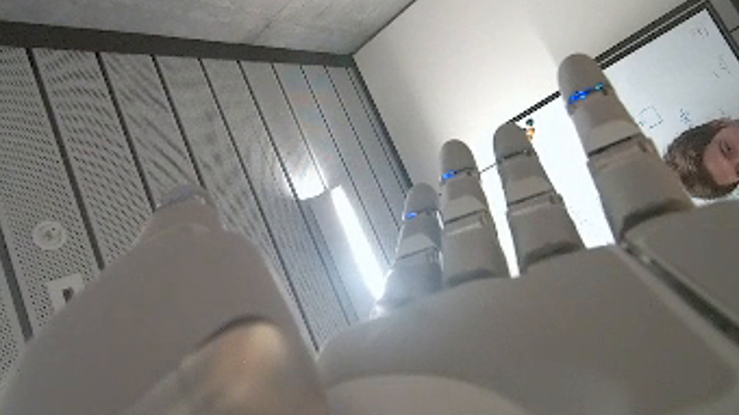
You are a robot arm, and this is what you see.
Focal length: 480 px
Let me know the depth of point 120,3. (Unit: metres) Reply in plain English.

I'd estimate 1.45 m.

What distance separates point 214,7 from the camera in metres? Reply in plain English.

It's roughly 1.70 m from the lens.

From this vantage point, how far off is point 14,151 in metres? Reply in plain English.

Depth: 1.21 m.

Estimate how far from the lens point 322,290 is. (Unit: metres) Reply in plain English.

1.85 m.

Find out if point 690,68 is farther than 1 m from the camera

Yes

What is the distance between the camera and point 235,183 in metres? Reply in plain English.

Roughly 1.72 m.

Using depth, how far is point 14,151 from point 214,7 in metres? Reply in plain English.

That's roughly 0.81 m.

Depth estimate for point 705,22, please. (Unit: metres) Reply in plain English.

Maybe 1.61 m.

